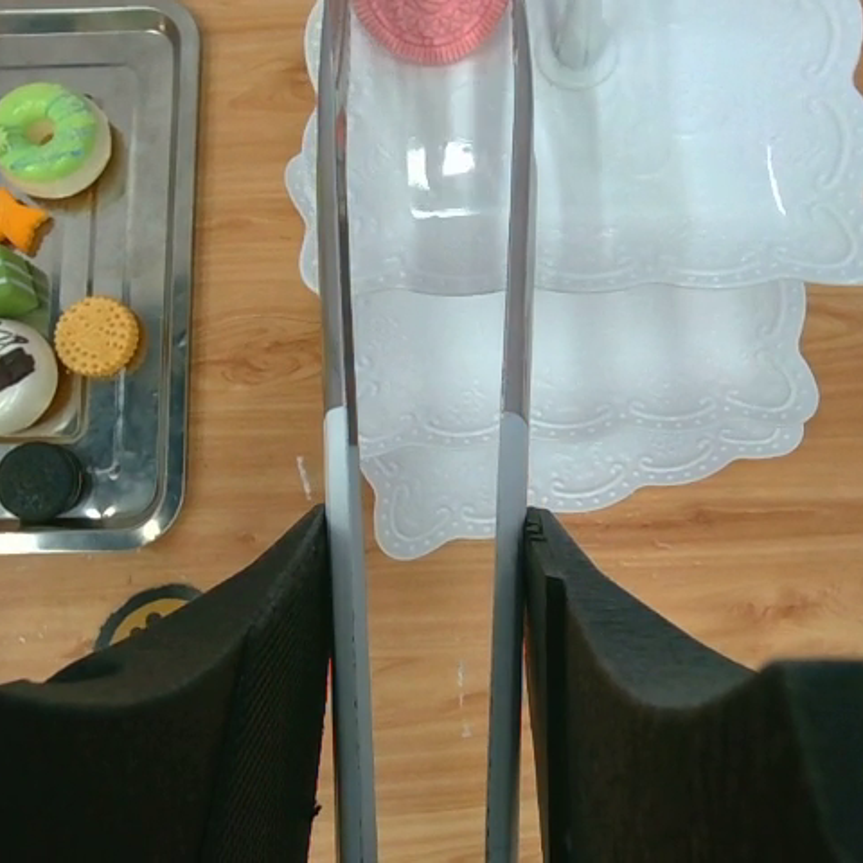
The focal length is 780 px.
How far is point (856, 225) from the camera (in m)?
0.47
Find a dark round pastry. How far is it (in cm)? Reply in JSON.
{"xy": [42, 475], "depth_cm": 44.0}
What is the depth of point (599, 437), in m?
0.45
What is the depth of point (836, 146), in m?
0.48
